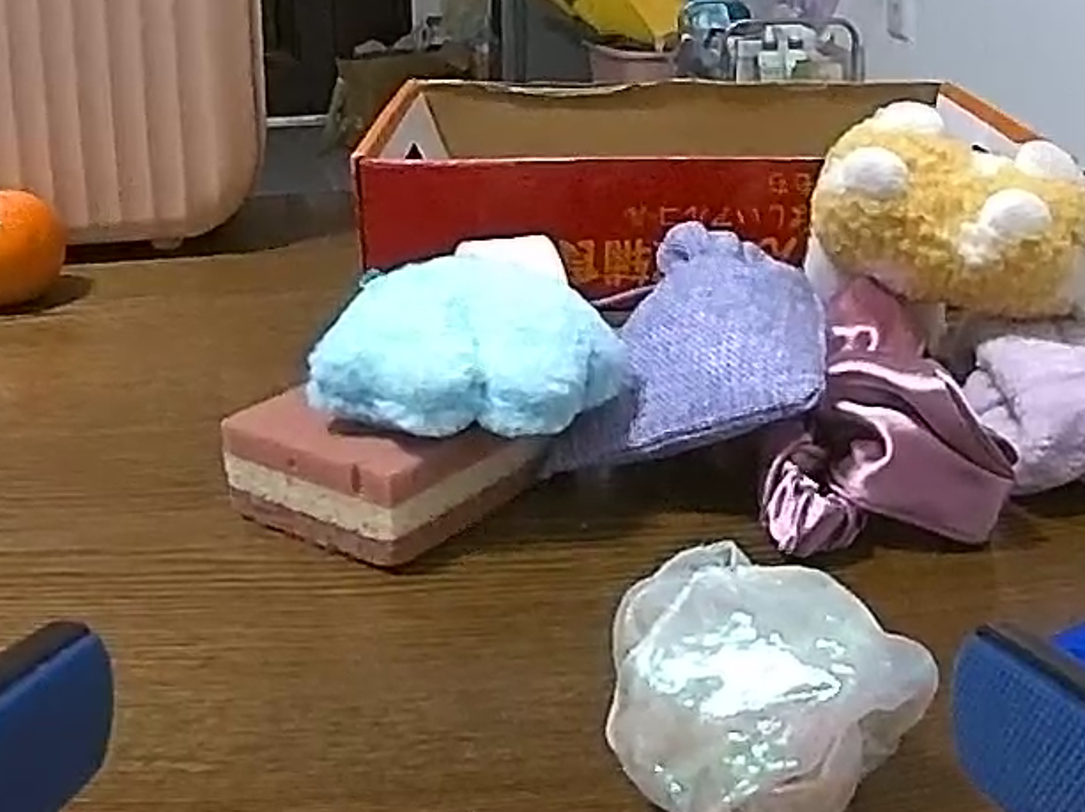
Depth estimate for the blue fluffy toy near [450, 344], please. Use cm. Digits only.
38.3
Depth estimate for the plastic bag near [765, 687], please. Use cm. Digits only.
24.4
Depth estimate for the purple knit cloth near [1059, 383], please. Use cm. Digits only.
40.0
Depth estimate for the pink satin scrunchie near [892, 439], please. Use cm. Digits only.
37.4
